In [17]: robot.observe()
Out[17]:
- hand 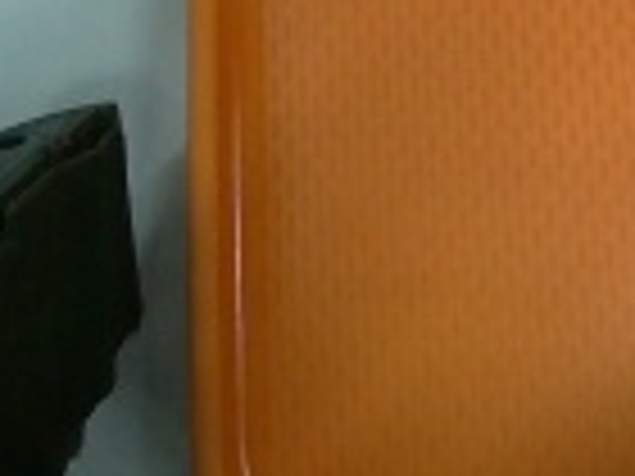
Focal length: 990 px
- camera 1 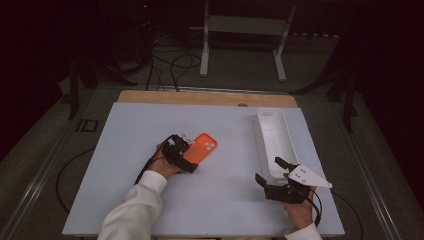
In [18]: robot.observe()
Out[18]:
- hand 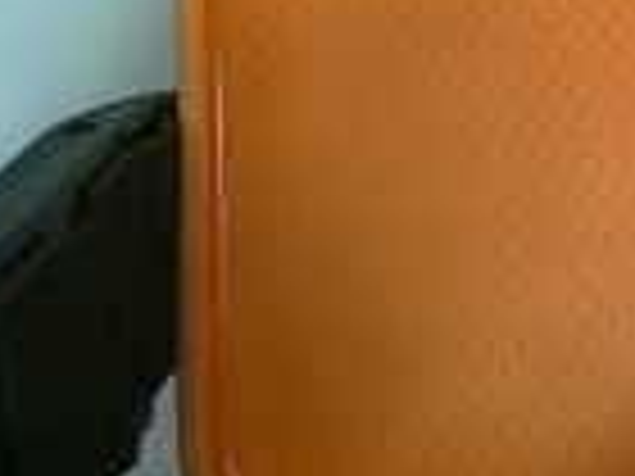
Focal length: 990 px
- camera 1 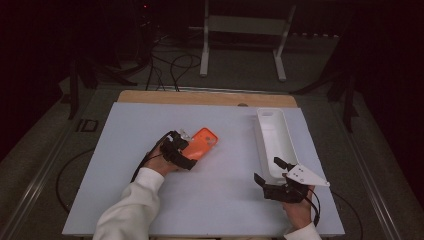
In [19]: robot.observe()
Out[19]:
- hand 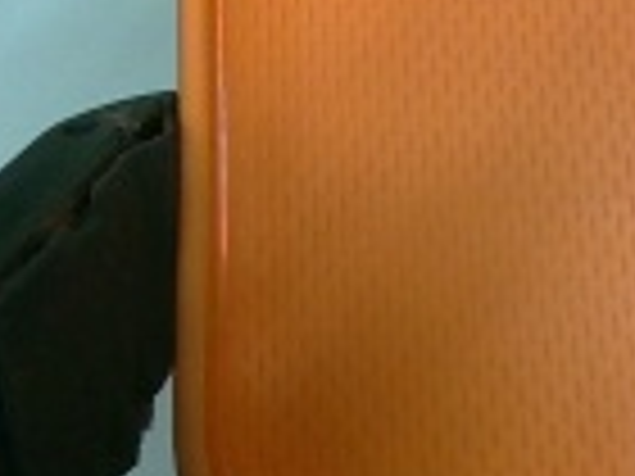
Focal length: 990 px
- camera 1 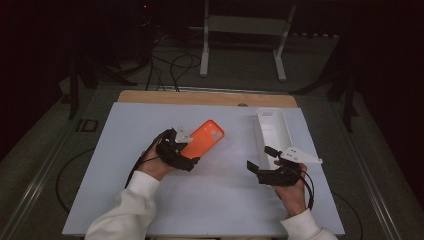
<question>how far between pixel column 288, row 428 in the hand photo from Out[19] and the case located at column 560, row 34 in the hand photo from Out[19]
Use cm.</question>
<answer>Taking depth into account, pixel column 288, row 428 in the hand photo from Out[19] and the case located at column 560, row 34 in the hand photo from Out[19] are 4.5 centimetres apart.</answer>
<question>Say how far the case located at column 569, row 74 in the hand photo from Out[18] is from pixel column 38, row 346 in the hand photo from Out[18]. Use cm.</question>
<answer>The vector from the case located at column 569, row 74 in the hand photo from Out[18] to pixel column 38, row 346 in the hand photo from Out[18] has a length of 5.2 centimetres.</answer>
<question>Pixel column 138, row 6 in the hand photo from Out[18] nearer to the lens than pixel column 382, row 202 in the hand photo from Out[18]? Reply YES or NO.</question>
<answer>NO</answer>
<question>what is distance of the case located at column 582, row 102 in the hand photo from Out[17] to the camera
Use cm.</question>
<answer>The case located at column 582, row 102 in the hand photo from Out[17] lies at roughly 9.7 centimetres from the camera.</answer>
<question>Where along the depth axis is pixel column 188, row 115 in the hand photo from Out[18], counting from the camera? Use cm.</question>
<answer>The distance from the camera to pixel column 188, row 115 in the hand photo from Out[18] comes out to 9.1 centimetres.</answer>
